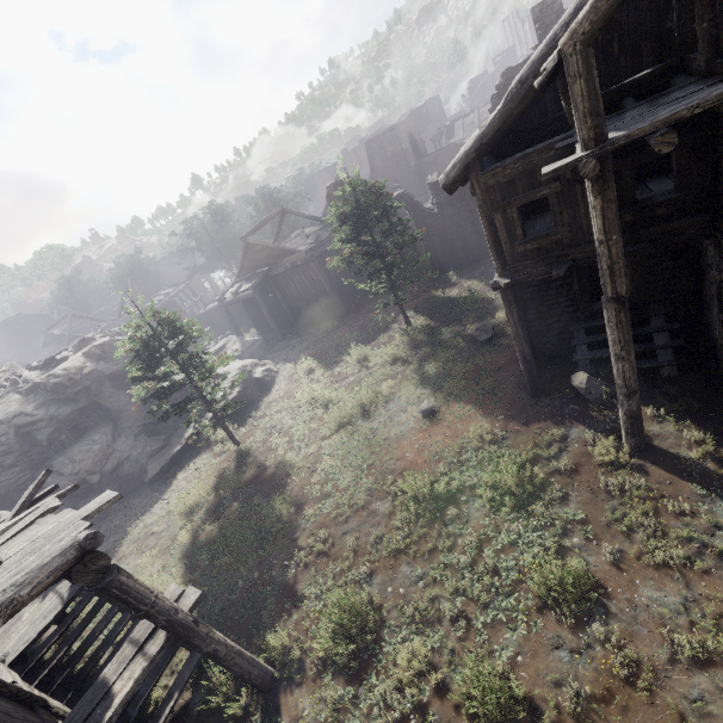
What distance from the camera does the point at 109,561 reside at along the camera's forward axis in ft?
21.6

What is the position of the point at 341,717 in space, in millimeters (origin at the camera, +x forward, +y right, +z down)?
(7421, -389, 6870)

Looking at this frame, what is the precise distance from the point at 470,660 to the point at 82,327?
236 feet

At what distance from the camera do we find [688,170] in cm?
810

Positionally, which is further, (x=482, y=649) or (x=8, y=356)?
(x=8, y=356)

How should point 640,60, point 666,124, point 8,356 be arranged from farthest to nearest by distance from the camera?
point 8,356 → point 640,60 → point 666,124

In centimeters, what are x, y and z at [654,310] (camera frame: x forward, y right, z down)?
(1190, 898, -157)

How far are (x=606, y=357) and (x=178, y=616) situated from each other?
1398cm

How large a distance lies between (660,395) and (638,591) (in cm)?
588

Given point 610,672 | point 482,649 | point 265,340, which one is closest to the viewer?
point 610,672

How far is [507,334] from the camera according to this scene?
55.5ft

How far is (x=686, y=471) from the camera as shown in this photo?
8791 millimetres

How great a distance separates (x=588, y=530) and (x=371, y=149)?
44.4 m

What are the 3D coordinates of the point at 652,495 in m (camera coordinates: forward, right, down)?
(8.55, 6.38, 2.94)

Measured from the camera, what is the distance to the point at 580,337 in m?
13.0

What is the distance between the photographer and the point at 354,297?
2966 cm

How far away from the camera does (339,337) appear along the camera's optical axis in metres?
25.0

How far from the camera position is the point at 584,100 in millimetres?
6197

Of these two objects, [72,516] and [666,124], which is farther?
[72,516]

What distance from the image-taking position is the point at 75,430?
19.7m

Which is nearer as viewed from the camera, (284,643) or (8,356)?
(284,643)

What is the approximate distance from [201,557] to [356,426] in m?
7.07

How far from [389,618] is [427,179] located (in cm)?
2410
